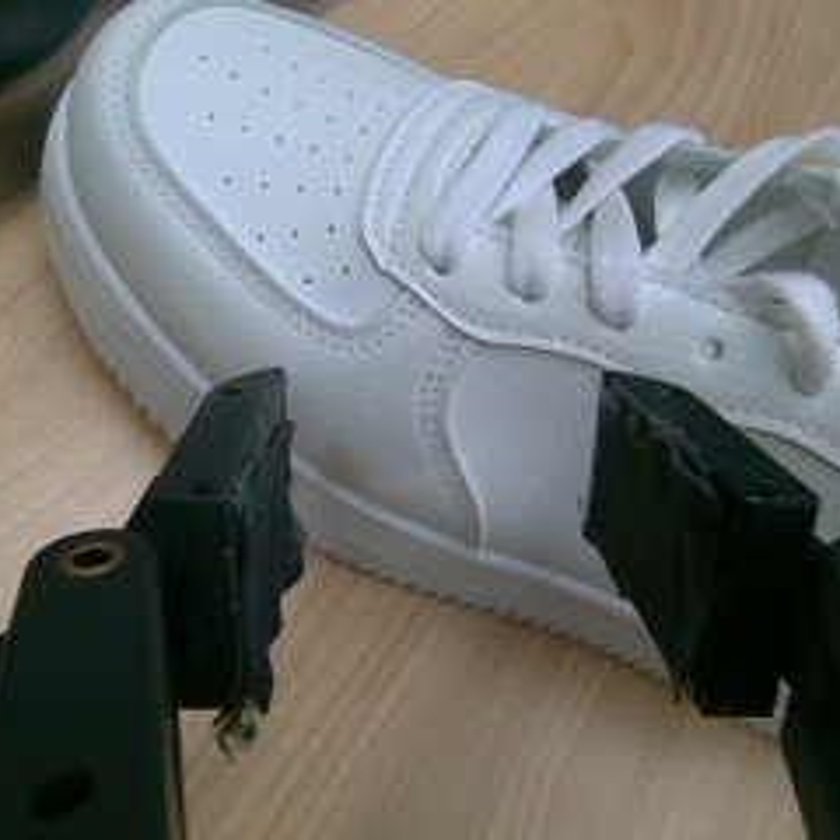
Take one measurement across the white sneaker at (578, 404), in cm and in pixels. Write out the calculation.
True size ≈ 10.5 cm
Edges: (531, 620), (638, 131)
Size in pixels = √((638 - 531)² + (620 - 131)²) = 501 px
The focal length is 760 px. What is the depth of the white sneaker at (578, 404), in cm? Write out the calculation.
Distance from the camera = focal length × true size / size in pixels = 760 × 10.5 / 501 = 15.9 cm
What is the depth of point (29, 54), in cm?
18.0
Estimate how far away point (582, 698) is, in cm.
18.5
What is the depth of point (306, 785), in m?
0.158
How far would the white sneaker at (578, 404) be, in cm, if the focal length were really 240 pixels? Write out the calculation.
Distance from the camera = focal length × true size / size in pixels = 240 × 10.5 / 501 = 5.0 cm
